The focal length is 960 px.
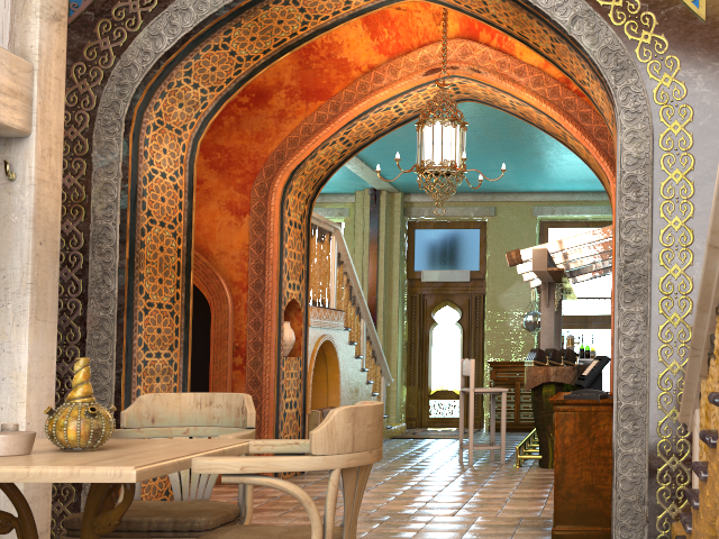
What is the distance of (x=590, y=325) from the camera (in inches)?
685

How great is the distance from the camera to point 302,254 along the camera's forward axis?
1150cm

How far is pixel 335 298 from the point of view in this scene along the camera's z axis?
13085 millimetres

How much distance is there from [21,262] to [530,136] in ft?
29.9

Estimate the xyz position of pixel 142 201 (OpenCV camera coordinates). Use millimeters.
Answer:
(-1589, -499, 7808)

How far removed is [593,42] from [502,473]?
18.8 feet

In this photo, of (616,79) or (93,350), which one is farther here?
(93,350)

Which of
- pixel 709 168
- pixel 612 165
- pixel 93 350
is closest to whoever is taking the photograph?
pixel 709 168

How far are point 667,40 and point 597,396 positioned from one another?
8.56ft

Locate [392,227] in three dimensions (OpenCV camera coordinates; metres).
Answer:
(0.64, -0.78, 18.08)

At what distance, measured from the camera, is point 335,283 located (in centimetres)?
1308

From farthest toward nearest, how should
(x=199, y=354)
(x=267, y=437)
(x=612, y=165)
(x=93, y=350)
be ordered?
(x=199, y=354)
(x=267, y=437)
(x=612, y=165)
(x=93, y=350)

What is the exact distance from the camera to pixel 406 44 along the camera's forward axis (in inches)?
409

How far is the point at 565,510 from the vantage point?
262 inches

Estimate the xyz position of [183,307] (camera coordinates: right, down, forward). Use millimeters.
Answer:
(-1404, 325, 8472)

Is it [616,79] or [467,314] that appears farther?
[467,314]

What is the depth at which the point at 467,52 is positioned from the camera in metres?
10.2

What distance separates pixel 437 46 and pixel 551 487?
15.6ft

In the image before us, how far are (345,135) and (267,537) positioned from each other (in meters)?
7.72

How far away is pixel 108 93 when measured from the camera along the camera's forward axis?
25.0ft

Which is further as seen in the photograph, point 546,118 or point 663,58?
point 546,118

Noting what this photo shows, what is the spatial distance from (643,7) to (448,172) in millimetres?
2987

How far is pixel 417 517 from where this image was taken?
8016 mm
